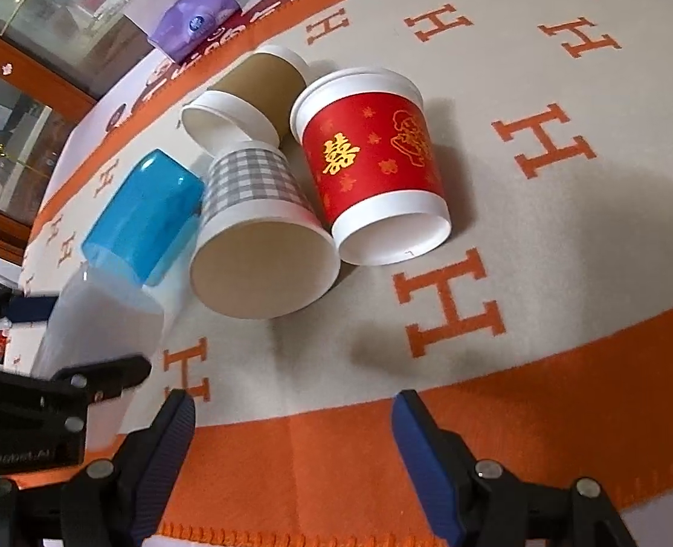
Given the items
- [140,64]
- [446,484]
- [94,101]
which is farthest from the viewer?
[94,101]

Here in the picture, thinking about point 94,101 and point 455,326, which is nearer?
point 455,326

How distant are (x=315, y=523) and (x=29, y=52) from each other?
96.8 centimetres

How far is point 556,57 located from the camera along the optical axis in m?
0.180

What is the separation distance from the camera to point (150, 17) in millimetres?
393

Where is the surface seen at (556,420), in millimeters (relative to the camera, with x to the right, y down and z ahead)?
(93, 58, 125)

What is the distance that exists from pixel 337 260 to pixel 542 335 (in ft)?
0.334

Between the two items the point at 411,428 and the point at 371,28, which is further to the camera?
the point at 371,28

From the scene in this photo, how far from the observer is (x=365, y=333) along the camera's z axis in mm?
179

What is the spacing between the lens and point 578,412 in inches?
4.77

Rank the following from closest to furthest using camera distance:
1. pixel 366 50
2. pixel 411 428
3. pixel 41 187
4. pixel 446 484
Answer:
pixel 446 484 → pixel 411 428 → pixel 366 50 → pixel 41 187

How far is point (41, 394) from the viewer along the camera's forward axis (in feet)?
0.319

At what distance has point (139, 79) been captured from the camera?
541mm

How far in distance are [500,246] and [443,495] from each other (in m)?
0.122

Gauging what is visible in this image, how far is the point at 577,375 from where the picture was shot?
12.7cm

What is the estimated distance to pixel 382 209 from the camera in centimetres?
13.8

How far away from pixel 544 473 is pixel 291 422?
0.126m

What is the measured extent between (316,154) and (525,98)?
135 mm

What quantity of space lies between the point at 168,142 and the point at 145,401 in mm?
273

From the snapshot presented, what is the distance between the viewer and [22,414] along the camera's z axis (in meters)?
0.084

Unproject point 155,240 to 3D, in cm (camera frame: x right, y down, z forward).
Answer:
(-13.5, -2.6, 25.5)

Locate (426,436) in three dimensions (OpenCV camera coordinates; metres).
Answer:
(0.025, 0.042, 0.090)

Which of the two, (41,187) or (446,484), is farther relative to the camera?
(41,187)
